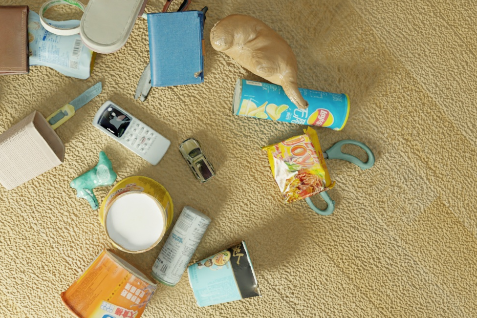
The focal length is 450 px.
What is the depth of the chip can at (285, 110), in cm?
85.1
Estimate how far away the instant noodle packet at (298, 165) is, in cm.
85.8
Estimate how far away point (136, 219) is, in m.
0.761
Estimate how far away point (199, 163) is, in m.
0.842
